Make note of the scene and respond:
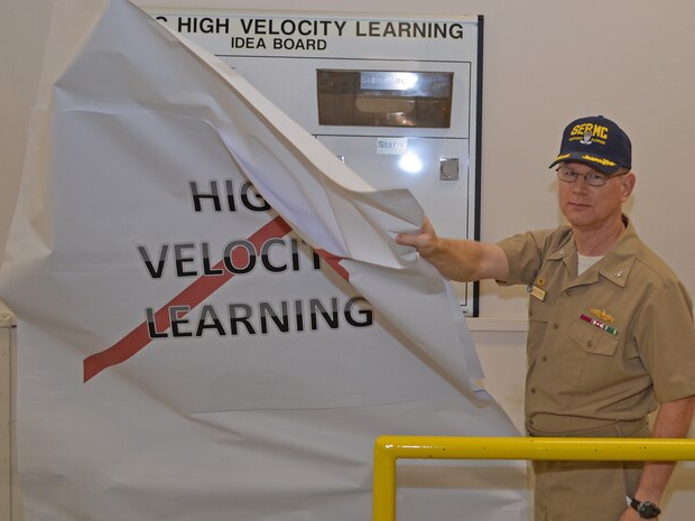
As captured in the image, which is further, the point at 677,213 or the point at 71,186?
the point at 677,213

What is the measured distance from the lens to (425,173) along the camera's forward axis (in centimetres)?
318

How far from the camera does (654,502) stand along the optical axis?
6.41 feet

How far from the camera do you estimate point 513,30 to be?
3164mm

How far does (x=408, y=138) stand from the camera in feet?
10.4

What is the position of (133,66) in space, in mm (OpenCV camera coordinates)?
(-453, -412, 1786)

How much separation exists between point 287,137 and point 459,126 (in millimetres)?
1548

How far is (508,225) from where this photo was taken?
321 cm

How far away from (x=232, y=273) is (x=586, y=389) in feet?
2.94

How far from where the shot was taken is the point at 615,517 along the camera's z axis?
2035 millimetres

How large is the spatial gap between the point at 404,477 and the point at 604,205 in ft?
2.68

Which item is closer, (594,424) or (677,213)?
(594,424)

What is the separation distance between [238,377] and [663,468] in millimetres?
1009

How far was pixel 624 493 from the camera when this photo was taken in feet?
6.73

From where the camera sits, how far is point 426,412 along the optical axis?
6.43 ft

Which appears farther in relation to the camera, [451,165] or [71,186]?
[451,165]

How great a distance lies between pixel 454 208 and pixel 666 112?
0.89m

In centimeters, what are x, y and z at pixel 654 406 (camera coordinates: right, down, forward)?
(75, 36, 206)

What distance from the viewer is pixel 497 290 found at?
321 centimetres

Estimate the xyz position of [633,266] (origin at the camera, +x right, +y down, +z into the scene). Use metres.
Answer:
(0.69, 0.01, 2.02)

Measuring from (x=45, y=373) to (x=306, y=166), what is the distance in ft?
2.46
